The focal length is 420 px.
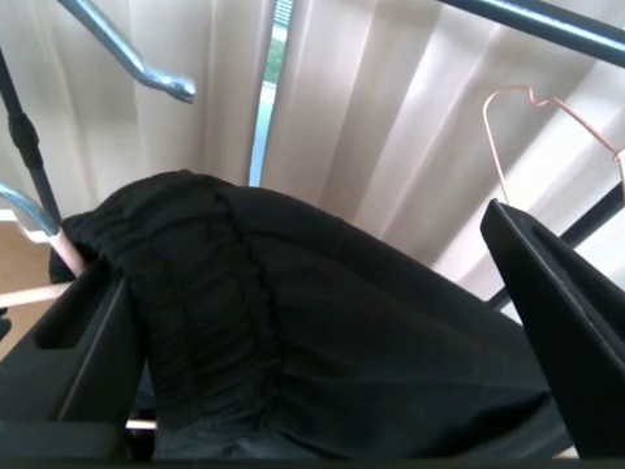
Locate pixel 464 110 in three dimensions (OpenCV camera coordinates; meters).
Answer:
(0.225, -0.184, 0.633)

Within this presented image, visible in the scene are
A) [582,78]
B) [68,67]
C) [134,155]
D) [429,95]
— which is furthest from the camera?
[134,155]

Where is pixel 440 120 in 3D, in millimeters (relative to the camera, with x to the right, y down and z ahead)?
(196, -174, 654)

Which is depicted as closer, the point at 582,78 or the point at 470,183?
the point at 582,78

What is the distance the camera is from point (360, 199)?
792 millimetres

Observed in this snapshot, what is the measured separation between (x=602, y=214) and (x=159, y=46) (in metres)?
0.66

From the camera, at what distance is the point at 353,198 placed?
800mm

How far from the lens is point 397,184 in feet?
2.57

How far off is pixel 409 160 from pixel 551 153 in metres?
0.21

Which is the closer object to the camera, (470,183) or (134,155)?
(470,183)

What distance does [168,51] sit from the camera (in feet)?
2.27

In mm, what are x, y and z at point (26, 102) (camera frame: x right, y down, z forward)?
(-620, -287, 893)

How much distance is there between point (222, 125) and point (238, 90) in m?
0.10

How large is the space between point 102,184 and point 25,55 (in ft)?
1.07

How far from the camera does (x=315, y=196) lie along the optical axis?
87.6 centimetres

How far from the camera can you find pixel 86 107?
2.792ft

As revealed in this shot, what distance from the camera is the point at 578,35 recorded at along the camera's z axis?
1.154 ft

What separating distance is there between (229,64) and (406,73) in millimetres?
280

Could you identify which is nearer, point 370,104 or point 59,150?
point 370,104

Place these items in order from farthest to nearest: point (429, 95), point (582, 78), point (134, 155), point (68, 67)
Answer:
point (134, 155), point (68, 67), point (429, 95), point (582, 78)

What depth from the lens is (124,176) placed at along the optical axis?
99.4 centimetres

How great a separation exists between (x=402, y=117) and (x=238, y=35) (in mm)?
273

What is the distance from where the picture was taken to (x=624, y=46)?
1.124 ft
